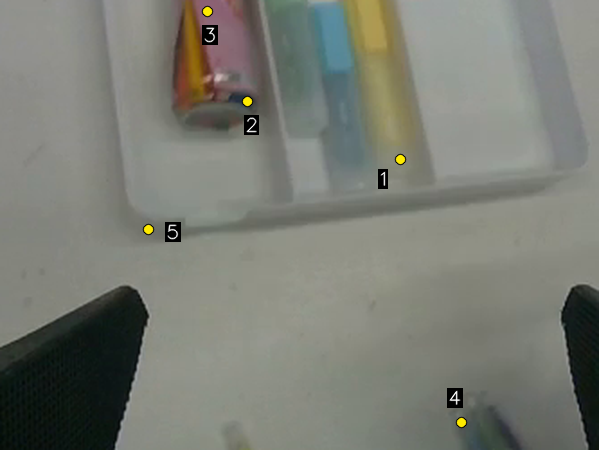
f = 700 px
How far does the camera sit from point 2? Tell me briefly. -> Roughly 353 mm from the viewpoint.
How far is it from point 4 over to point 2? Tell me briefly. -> Around 207 mm.
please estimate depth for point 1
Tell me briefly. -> About 402 mm from the camera.
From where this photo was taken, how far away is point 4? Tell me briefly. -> 379 mm, roughly.
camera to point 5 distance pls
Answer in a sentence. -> It's 367 mm away.
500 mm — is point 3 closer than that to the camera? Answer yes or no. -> yes
